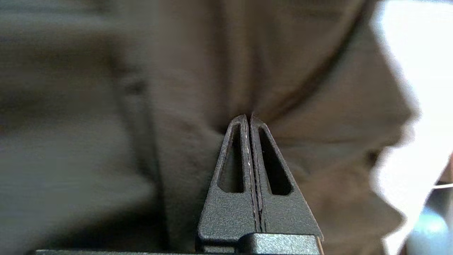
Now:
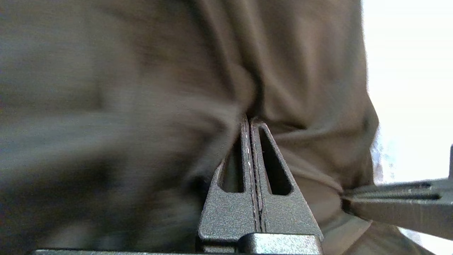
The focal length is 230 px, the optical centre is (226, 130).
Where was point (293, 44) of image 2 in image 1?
out of view
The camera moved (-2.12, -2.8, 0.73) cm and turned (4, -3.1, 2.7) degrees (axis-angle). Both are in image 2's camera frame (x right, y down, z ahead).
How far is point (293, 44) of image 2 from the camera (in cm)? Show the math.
In image 1: out of view, so can't triangulate
Estimated depth ≈ 14.5 cm
